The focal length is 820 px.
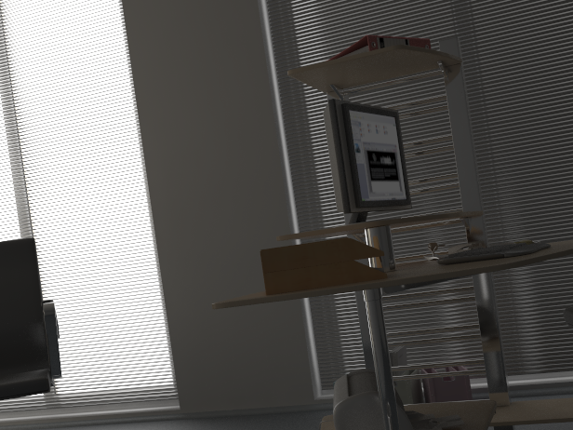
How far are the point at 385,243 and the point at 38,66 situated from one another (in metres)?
3.17

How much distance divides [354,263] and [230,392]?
2.58 m

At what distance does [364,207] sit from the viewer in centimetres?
276

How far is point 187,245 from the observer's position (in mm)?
4562

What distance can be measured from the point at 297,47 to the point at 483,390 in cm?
200

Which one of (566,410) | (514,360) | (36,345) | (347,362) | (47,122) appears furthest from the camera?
(47,122)

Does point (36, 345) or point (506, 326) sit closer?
point (36, 345)

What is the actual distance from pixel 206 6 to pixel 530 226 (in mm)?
2055

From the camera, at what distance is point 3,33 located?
5.07 metres

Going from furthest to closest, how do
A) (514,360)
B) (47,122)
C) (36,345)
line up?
(47,122) > (514,360) > (36,345)

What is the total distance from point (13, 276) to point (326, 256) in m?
1.66

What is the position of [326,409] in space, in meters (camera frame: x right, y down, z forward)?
(0.21, 1.01, 4.27)

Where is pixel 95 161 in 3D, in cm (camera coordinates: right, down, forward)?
(-116, -32, 497)

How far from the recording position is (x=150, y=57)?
463cm

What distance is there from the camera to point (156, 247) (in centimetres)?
469

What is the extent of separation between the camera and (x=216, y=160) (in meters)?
4.51

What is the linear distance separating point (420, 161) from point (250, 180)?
90cm

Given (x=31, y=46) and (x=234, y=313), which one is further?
(x=31, y=46)

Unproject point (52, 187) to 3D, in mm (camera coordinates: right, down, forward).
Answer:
(-1451, -170, 5067)

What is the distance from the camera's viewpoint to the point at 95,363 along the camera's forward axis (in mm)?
4971

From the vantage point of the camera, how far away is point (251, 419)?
4286 millimetres

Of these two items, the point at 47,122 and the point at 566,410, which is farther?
the point at 47,122

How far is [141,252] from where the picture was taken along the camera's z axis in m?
4.72
